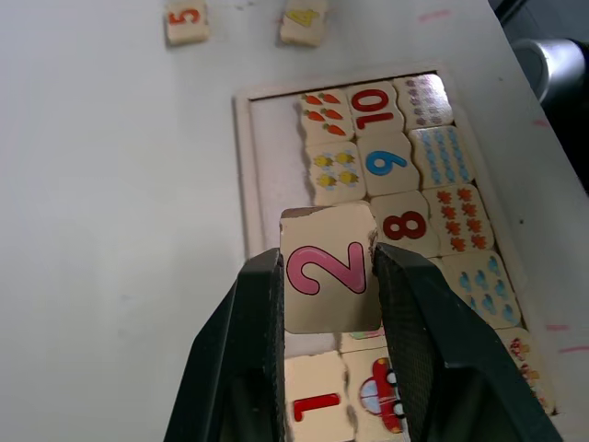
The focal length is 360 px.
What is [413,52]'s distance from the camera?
8.90 inches

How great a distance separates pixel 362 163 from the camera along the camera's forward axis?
197 millimetres

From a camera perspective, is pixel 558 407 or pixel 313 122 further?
pixel 313 122

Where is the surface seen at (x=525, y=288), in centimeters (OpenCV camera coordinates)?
(11.0, 3.3, 17.1)

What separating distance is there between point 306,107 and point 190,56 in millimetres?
88

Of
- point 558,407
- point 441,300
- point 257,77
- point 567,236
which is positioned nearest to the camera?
point 441,300

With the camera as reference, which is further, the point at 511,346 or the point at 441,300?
the point at 511,346

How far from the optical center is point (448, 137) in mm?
200

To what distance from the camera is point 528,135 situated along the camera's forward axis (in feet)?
0.658

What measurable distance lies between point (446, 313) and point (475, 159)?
15.5 centimetres

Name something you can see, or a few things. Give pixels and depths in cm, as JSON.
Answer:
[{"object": "puzzle board", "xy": [277, 175], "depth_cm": 19.9}]

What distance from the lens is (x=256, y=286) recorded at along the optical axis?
76mm

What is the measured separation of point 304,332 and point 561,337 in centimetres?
14.0

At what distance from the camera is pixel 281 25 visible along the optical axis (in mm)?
241

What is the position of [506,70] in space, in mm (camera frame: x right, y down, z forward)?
(128, -90, 217)

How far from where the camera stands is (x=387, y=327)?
0.295ft

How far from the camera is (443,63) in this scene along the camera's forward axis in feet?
0.723

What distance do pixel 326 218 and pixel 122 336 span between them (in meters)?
0.130
